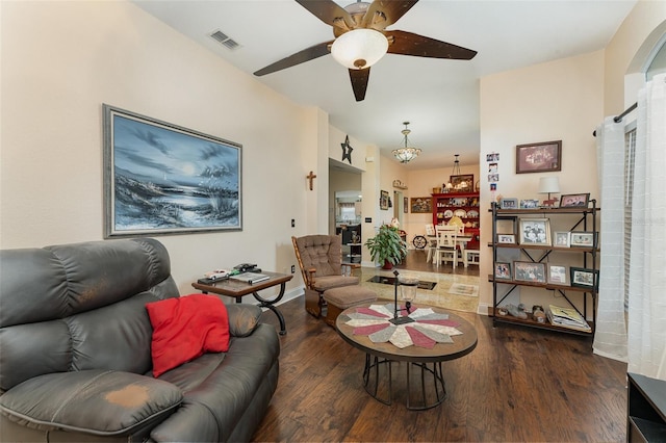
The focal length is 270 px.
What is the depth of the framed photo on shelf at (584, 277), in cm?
275.0
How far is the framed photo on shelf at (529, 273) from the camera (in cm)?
302.7
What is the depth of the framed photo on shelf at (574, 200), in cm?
279.5
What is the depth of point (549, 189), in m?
2.869
